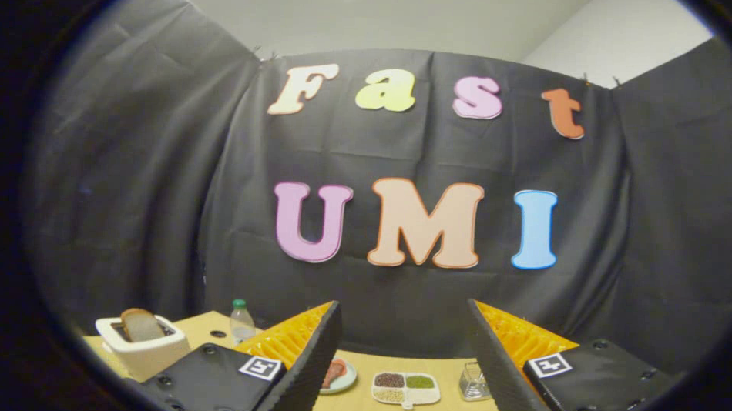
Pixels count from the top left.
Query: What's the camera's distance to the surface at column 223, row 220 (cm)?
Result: 86.5cm
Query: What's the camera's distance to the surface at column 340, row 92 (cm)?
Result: 90.5cm
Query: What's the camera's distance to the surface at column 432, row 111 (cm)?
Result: 81.3cm
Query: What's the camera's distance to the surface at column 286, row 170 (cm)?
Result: 86.8cm
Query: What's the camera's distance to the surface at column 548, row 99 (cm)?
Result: 75.9cm
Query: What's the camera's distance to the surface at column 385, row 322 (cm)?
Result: 71.4cm
